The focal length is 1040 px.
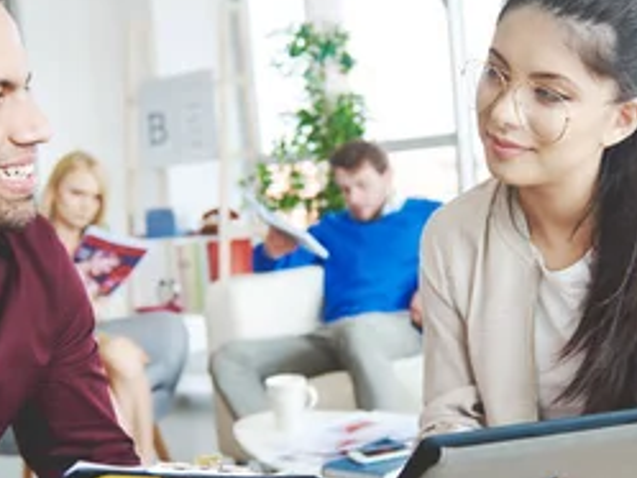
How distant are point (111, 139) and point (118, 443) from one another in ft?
17.2

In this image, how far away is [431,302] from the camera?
1.42 meters

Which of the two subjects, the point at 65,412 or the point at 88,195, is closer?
the point at 65,412

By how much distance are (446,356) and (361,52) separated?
5155 mm

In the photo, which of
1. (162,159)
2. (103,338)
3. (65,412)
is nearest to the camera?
(65,412)

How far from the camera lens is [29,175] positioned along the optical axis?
46.2 inches

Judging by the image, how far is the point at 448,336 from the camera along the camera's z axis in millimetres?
1410

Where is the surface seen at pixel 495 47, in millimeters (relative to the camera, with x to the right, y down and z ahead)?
(227, -245, 1334)

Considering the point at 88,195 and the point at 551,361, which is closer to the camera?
the point at 551,361

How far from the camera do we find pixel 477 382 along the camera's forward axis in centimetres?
139

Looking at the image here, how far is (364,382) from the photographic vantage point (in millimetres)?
3329

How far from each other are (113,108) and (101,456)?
5.30m

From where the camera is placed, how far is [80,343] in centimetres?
134

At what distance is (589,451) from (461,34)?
512 cm

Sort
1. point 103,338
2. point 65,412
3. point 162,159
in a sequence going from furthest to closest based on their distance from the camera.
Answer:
point 162,159, point 103,338, point 65,412

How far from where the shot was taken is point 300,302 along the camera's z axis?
393cm

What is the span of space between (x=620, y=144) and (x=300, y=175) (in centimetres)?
479

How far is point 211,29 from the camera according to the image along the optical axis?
6740 millimetres

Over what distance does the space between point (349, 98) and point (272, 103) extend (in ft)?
3.14

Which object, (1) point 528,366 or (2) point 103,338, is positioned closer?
(1) point 528,366

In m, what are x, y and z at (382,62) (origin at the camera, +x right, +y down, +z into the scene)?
(0.39, -1.06, 6.33)

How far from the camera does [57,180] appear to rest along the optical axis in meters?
3.72

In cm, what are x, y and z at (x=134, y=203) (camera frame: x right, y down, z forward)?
(-105, -20, 604)
